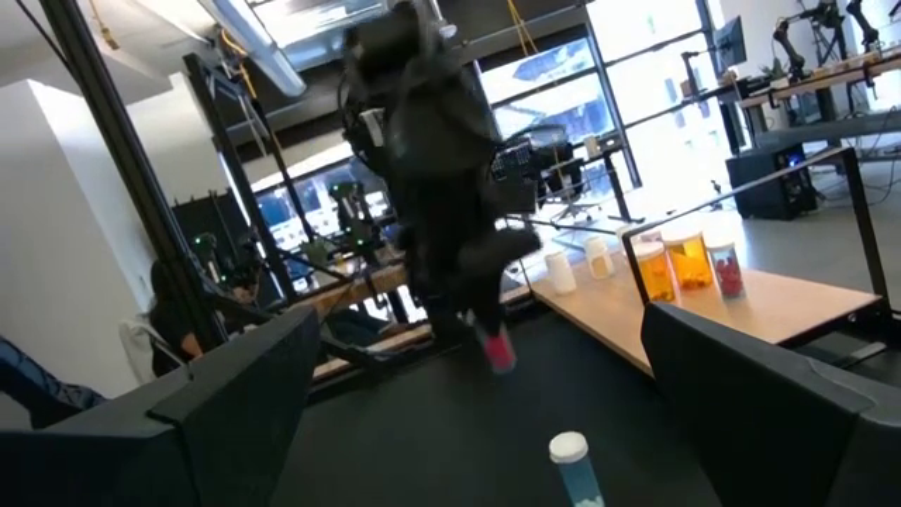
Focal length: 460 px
1. How far is the white cap @ x=568, y=444 displaced sideways from the gripper fingers?
A) 3.0 in to the left
B) 3.0 in to the right
B
2. What advance is still needed to bring the fingertips level with the white cap @ x=568, y=444?
A) 14.3 in
B) 4.3 in
C) 9.6 in
D) 6.4 in
D
3. Determine the vertical component, in the gripper camera image, of the white cap @ x=568, y=444's offset from the gripper's pointing line.
A) 7.4 in up
B) 7.4 in down
B
